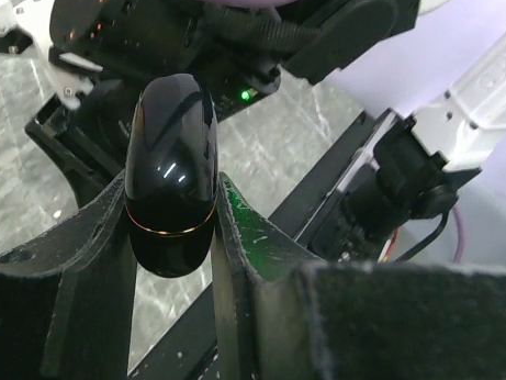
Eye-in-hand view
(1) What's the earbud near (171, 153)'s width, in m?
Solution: Around 0.023 m, I'd say.
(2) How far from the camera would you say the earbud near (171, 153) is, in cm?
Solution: The depth is 10.2 cm.
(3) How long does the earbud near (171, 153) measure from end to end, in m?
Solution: Roughly 0.055 m at its longest.
